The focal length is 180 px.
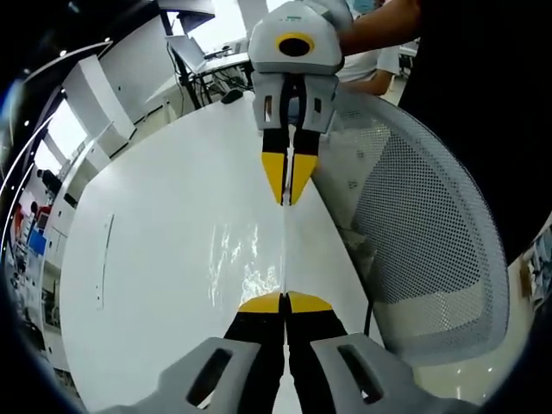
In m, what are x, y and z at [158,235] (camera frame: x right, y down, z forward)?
(-0.265, 0.060, 0.326)

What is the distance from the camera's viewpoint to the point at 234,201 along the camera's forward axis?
13.33 inches

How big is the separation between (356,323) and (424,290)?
10.2cm

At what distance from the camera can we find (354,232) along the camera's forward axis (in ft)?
0.944

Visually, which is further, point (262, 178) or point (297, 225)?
point (262, 178)

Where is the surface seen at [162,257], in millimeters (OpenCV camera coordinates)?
(-235, 98, 296)

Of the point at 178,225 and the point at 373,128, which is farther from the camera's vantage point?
the point at 178,225

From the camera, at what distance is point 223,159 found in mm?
414

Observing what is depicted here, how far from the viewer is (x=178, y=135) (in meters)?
0.553

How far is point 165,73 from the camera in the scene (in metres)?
2.778

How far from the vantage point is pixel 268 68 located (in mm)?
131

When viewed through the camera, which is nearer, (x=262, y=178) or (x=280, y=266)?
(x=280, y=266)

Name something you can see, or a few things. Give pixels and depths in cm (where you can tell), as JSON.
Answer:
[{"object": "white table", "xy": [147, 259], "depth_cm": 29.9}, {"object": "grey mesh chair", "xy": [431, 224]}, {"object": "clear plastic zip bag", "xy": [259, 259]}]

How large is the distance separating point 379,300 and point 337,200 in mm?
187

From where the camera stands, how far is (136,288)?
26.3 centimetres

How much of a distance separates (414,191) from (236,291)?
28.4cm

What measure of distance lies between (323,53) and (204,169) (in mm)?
375

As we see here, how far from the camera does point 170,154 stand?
49.1 cm
